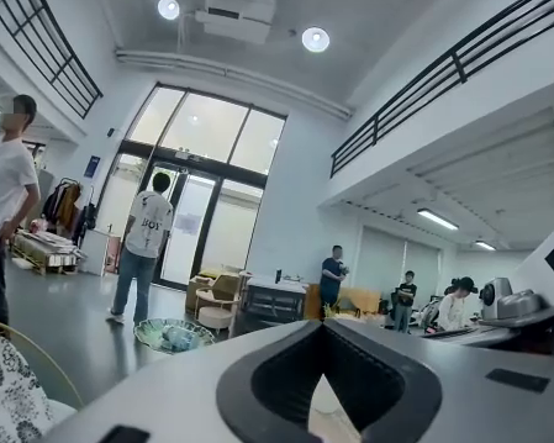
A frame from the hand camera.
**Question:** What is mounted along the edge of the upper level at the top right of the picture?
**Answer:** It is a black metal railing.

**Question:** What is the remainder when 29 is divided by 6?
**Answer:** The remainder is 5, because 6 multiplied by 4 is 24.

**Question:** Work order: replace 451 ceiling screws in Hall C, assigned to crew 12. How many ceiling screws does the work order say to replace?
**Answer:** 451 screws

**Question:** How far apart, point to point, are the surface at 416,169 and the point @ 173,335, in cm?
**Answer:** about 286 centimetres

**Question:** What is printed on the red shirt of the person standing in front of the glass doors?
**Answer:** The shirt is white, not red.

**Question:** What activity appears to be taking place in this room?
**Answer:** Several people are standing around a workshop-like room, and one at the right appears to be working at a table.

